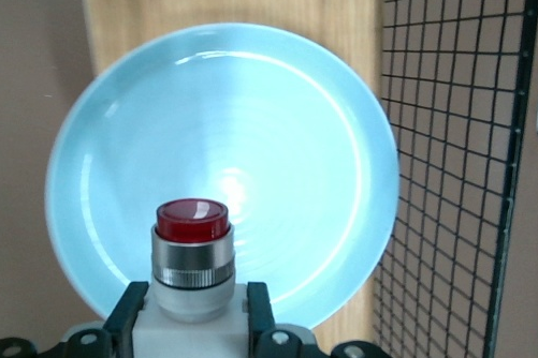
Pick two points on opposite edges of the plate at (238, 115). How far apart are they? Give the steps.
Real span ≈ 18.1 cm
Edge pixels: (49, 163), (398, 182)
Apparent span = √((398 - 49)² + (182 - 163)²) = 350 px
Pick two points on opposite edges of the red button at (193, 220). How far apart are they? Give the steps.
Real span ≈ 2.2 cm
Edge pixels: (157, 220), (228, 220)
Apparent span = 228 - 157 = 71 px
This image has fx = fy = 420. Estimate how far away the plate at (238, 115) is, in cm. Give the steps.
Depth = focal length × real span / apparent span = 420 × 18.1 / 350 = 21.7 cm
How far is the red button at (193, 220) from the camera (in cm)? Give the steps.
Depth = focal length × real span / apparent span = 420 × 2.2 / 71 = 13.0 cm
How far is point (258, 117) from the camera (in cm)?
22.3
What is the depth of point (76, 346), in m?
0.113
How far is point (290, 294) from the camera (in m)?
0.252
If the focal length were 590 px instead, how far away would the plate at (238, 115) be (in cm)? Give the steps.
Depth = focal length × real span / apparent span = 590 × 18.1 / 350 = 30.5 cm
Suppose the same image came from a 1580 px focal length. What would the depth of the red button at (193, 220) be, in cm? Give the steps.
Depth = focal length × real span / apparent span = 1580 × 2.2 / 71 = 49.0 cm
